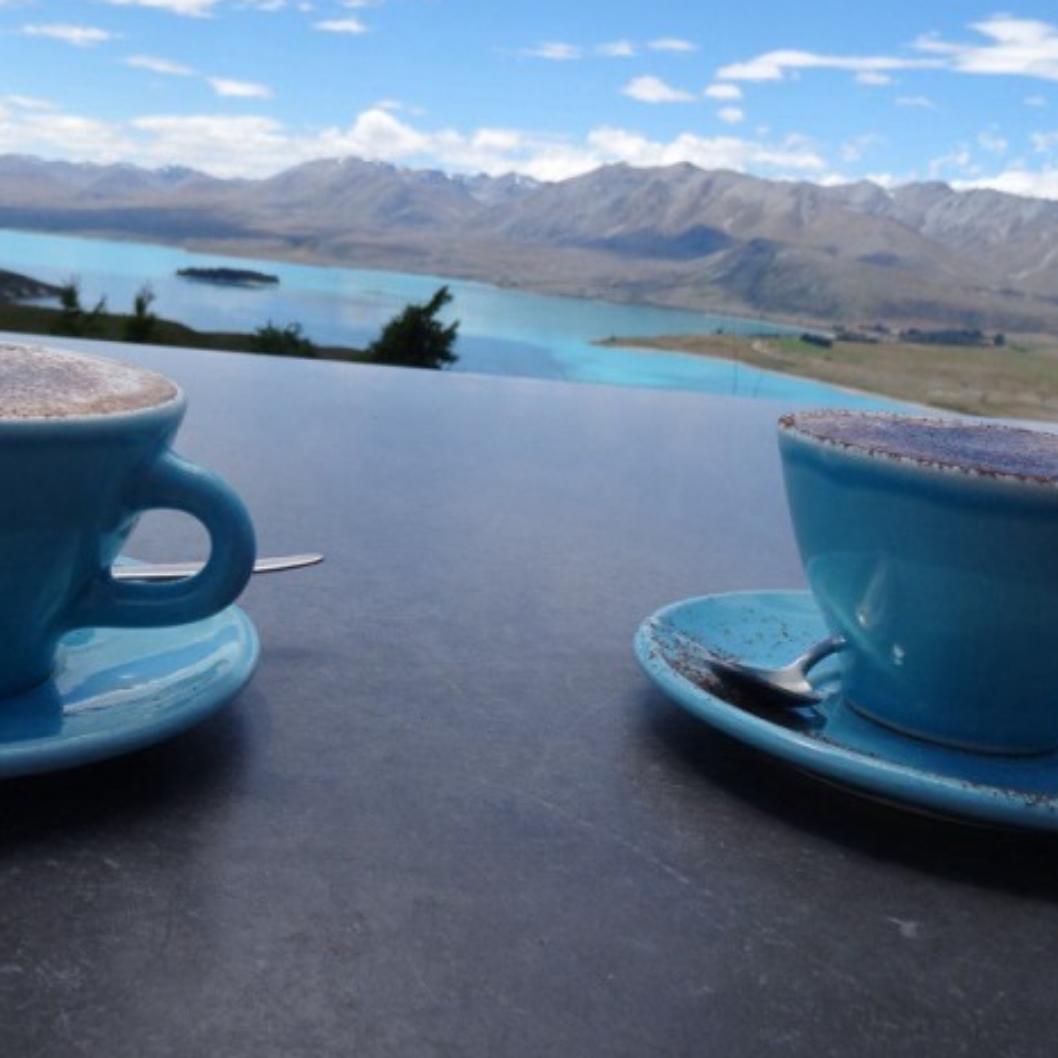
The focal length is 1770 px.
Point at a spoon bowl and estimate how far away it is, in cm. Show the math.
Location: (779, 676)
Opposite edges: (708, 670), (847, 645)
Size in the image = sqrt((847 - 708)^2 + (670 - 645)^2) = 141 px
Actual size: about 3.5 cm
Distance = focal length * actual size / size in the image = 1770 * 3.5 / 141 = 43.9 cm
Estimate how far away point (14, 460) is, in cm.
36.3
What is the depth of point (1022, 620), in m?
0.406
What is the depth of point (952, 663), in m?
0.418
